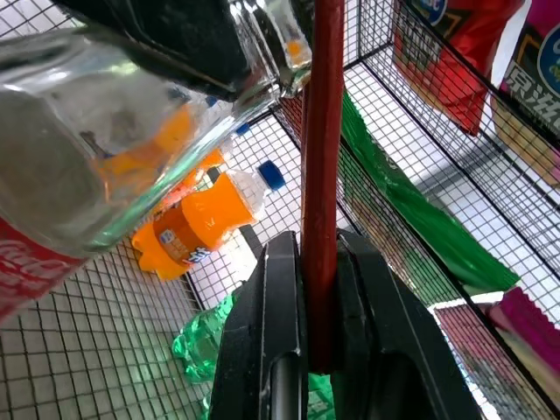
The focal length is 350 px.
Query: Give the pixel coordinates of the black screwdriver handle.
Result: This image doesn't seem to have a black screwdriver handle in it.
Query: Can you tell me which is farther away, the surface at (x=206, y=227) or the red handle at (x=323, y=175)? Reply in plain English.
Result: Probably the surface at (x=206, y=227).
